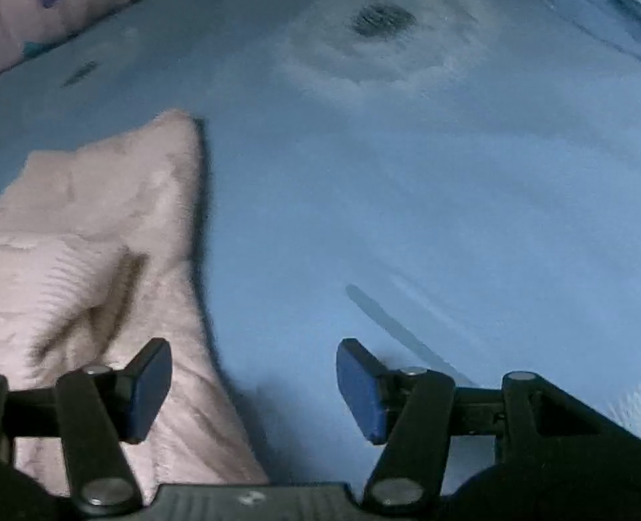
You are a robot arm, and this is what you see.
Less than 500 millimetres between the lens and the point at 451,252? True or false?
True

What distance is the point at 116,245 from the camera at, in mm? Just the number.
220

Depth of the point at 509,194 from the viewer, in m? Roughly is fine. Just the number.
0.22

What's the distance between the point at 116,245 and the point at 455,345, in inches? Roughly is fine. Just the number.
6

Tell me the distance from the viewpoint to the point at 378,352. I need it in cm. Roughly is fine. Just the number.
19

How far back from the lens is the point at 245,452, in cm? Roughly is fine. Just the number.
17

